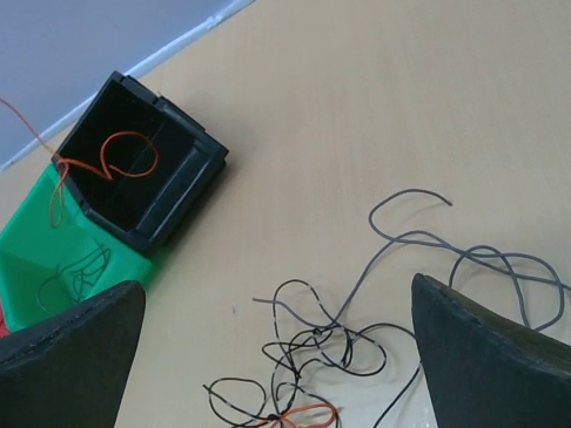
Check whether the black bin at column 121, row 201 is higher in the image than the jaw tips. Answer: yes
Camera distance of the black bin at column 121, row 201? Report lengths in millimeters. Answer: roughly 514 mm
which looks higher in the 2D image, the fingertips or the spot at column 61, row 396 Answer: the fingertips
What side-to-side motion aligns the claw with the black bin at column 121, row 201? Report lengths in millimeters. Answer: left 183 mm
